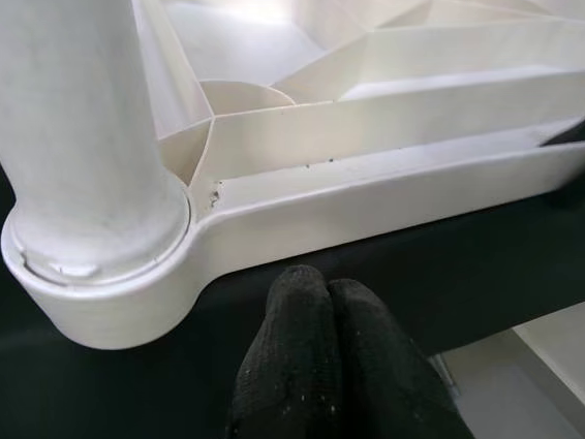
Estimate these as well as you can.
Nearer to camera: the surface at (x=544, y=200), or the surface at (x=443, y=167)?

It's the surface at (x=443, y=167).

Say the depth of the surface at (x=329, y=343). Round it.

Maybe 7 centimetres.

How far away does the surface at (x=255, y=261) sit from the point where this was shot? Round it.

Its depth is about 17 centimetres.

Does the surface at (x=113, y=289) fall at a range of less than 24 centimetres from the camera? Write 1 for yes and 0 for no.

1

Tell me the distance from the viewpoint to the surface at (x=338, y=283). Round it.

The camera is 9 centimetres from the surface at (x=338, y=283).

